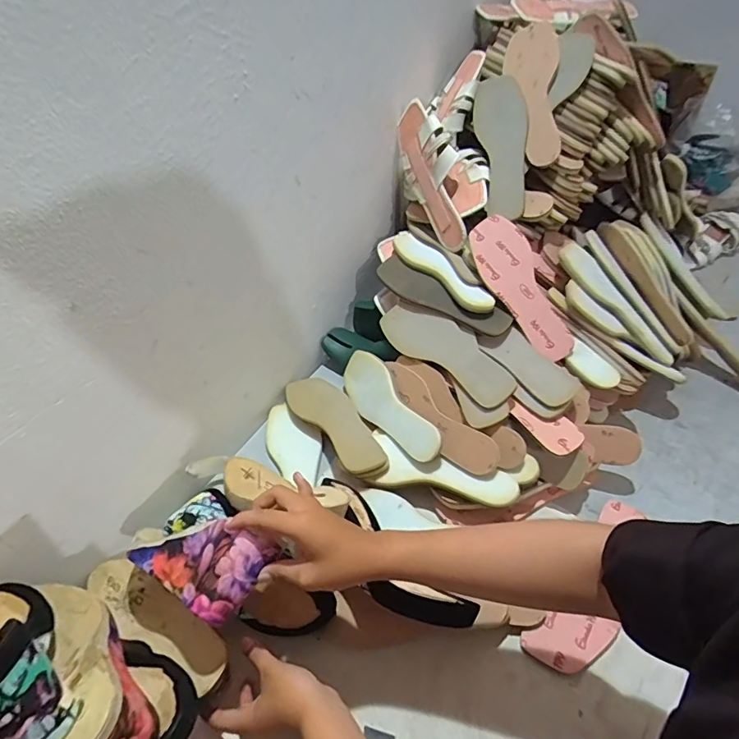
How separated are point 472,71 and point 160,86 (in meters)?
0.521

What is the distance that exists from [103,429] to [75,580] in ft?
0.634

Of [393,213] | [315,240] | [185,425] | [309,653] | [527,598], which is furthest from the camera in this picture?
[393,213]

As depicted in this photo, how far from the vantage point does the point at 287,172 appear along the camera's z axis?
1.988 ft

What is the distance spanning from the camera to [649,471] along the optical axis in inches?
26.45

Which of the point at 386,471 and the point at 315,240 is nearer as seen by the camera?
the point at 386,471

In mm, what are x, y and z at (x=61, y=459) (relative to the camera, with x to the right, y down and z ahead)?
(-316, 92, 481)

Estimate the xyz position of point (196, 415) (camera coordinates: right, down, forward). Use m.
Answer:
(-0.231, 0.061, 0.628)

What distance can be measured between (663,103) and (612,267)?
632 mm

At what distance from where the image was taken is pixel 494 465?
592mm

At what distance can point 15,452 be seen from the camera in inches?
17.13

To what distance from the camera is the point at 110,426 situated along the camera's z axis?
52.0 cm

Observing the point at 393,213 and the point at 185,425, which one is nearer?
the point at 185,425

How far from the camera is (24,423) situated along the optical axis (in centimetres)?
43.2

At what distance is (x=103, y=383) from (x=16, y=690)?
279mm

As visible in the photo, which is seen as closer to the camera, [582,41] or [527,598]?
[527,598]

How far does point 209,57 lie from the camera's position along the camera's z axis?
0.443 m

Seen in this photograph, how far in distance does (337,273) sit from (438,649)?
0.570m

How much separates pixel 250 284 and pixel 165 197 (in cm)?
17.4

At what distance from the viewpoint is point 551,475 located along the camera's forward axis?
61.9 cm

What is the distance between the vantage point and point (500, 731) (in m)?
0.482

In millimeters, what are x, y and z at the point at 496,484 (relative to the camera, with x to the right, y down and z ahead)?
(159, 145, 588)

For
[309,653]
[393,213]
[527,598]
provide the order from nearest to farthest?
[527,598], [309,653], [393,213]
